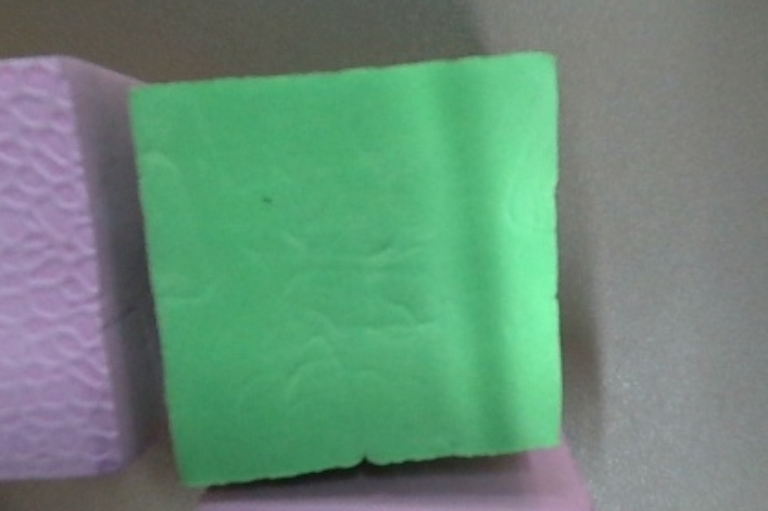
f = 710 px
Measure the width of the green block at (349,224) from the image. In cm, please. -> ~5.8 centimeters.
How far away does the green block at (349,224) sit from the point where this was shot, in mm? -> ~102 millimeters.
